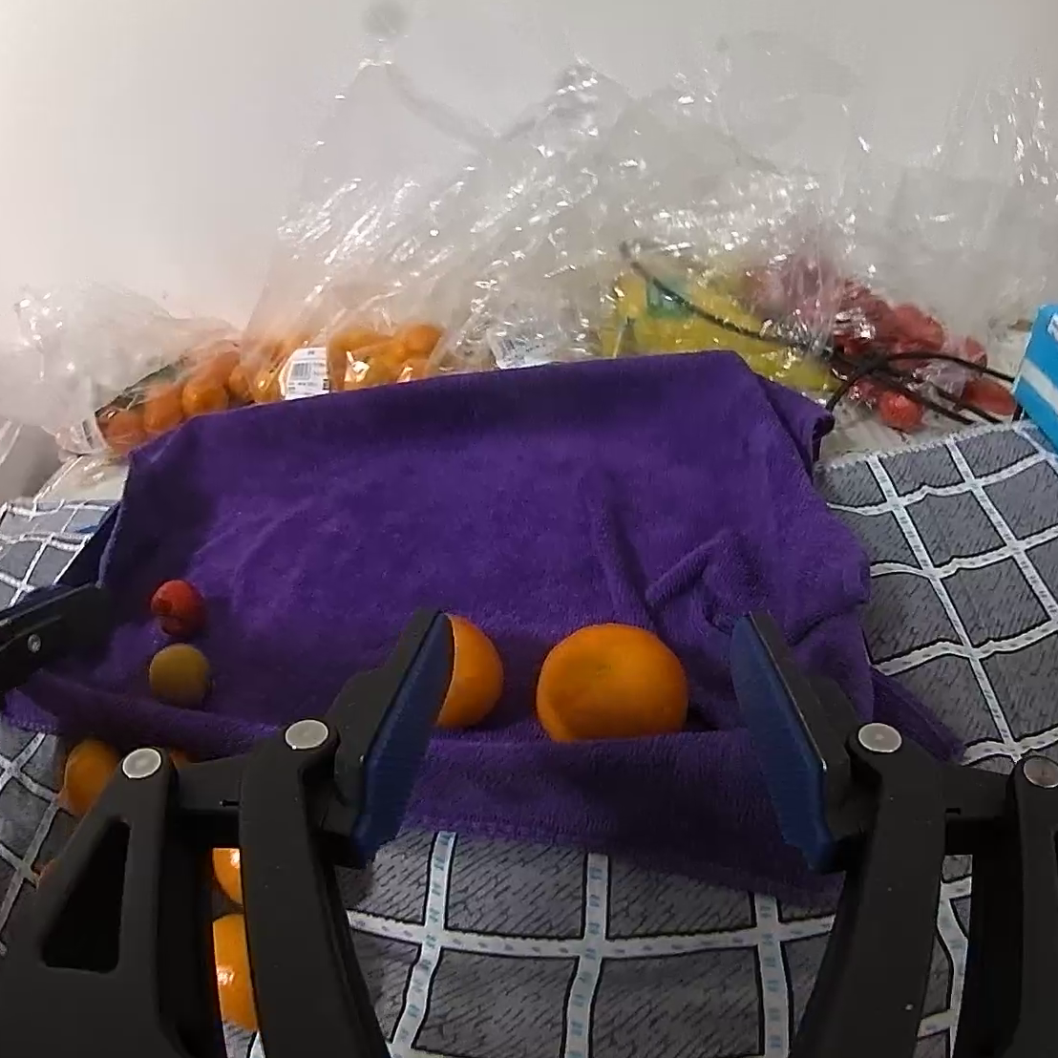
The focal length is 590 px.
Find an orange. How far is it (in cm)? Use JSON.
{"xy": [610, 681], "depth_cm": 14.1}
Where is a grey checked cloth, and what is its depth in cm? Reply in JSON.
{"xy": [1008, 607], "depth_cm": 17.0}
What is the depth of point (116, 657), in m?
0.194
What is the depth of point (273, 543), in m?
0.250
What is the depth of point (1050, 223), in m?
0.270
